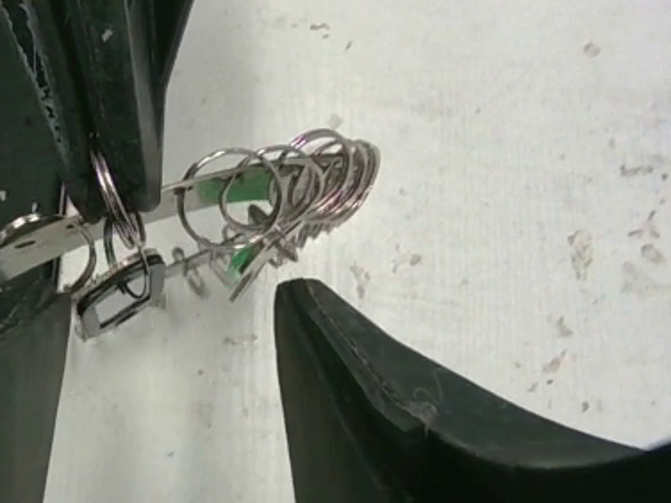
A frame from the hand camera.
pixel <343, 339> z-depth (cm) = 10.9
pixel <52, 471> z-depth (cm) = 29.6
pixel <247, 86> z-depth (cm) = 35.0
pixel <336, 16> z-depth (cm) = 36.7
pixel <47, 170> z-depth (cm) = 32.0
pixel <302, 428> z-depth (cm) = 12.8
